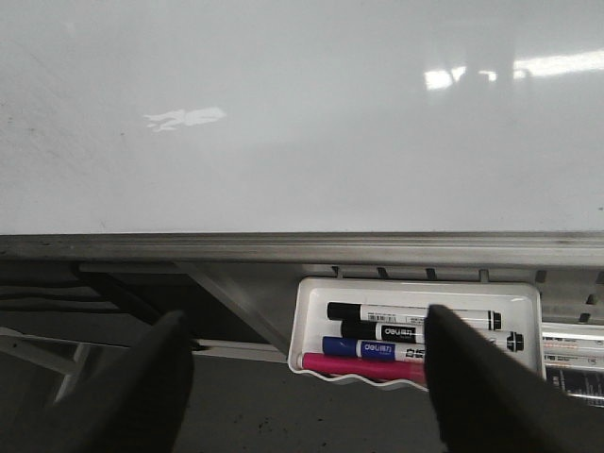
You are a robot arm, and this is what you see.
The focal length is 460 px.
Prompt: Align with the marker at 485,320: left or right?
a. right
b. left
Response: a.

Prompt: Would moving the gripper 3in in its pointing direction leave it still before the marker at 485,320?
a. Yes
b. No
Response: a.

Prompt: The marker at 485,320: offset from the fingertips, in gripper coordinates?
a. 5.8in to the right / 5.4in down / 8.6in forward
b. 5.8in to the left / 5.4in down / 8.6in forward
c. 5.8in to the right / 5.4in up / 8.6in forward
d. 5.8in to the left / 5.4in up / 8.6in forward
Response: a.

